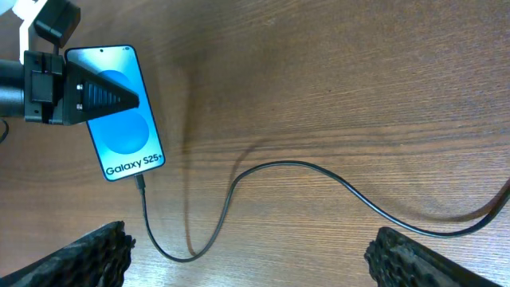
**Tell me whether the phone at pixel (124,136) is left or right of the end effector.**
left

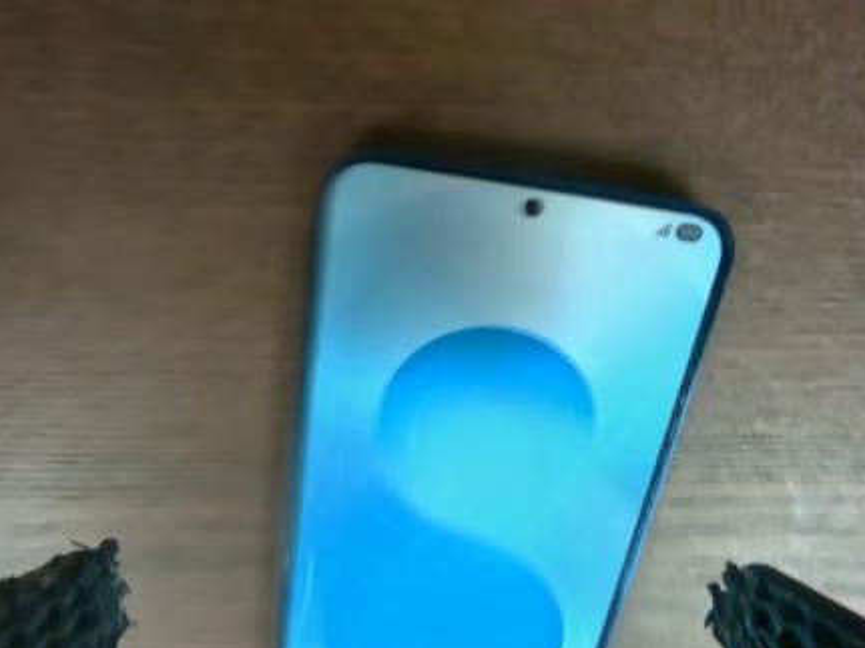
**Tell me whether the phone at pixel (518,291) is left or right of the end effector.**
right

